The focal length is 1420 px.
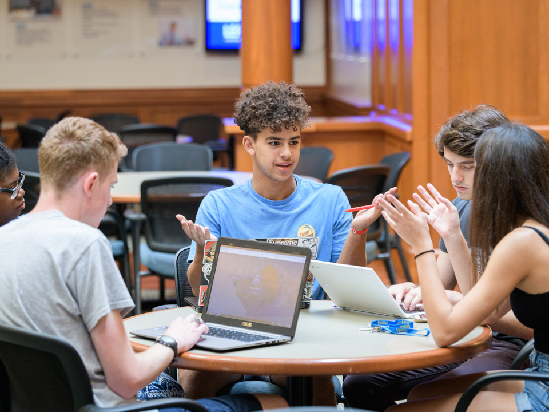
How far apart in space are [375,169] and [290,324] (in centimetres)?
454

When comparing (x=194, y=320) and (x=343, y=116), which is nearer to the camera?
(x=194, y=320)

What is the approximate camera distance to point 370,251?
8.05m

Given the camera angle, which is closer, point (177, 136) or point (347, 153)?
point (347, 153)

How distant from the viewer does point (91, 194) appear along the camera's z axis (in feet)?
10.6

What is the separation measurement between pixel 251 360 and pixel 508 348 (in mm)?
1506

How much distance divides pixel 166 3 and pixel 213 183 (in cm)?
1183

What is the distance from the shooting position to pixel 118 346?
3083 mm

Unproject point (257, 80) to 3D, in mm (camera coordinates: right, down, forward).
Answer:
(-152, -1092, 12328)

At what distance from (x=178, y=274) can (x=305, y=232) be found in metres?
0.51

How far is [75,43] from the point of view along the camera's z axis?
19.0 metres

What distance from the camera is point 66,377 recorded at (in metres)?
3.01

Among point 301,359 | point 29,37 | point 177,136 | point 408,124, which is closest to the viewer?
point 301,359

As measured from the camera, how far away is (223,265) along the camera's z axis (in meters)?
3.83

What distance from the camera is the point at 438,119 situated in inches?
389

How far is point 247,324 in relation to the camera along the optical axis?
373cm

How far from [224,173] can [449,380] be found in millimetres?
5679

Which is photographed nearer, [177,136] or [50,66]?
[177,136]

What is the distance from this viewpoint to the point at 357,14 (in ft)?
49.7

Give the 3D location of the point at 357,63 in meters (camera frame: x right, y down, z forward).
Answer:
(0.91, -1.56, 15.57)

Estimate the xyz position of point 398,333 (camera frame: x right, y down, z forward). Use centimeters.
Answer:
(33, 34, 375)

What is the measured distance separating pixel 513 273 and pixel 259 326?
2.26 feet

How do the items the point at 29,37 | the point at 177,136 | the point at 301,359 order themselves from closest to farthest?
the point at 301,359 < the point at 177,136 < the point at 29,37
